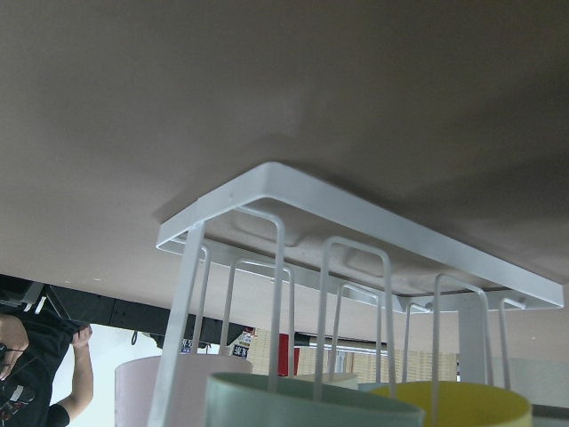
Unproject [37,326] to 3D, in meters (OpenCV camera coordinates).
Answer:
(-0.889, 0.399, 1.482)

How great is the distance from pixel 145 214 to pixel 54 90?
11.9cm

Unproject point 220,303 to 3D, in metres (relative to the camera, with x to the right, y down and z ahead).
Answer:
(-0.095, 0.129, 0.606)

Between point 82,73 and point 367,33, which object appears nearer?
point 367,33

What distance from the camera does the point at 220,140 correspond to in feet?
0.489

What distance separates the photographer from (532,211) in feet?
0.556

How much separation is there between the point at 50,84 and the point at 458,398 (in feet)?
0.731

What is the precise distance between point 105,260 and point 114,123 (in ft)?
0.947

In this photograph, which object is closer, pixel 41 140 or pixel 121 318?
pixel 41 140

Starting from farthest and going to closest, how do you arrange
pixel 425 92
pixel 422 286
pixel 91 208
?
pixel 422 286, pixel 91 208, pixel 425 92

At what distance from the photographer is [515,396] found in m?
0.184

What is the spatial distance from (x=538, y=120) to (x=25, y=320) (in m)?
1.728

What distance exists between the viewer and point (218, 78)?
0.382 ft

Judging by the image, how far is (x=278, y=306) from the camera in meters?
0.189

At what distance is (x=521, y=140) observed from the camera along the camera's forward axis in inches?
4.89

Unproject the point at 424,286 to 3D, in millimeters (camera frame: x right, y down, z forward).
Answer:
(107, 54, 317)

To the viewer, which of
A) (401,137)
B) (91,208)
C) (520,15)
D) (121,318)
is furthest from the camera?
(121,318)

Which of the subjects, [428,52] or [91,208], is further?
[91,208]

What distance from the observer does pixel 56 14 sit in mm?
101

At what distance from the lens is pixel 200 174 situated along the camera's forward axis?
18.0cm

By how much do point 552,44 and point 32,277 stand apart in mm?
673

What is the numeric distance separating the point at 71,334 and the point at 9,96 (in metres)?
1.685

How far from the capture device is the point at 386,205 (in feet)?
0.605
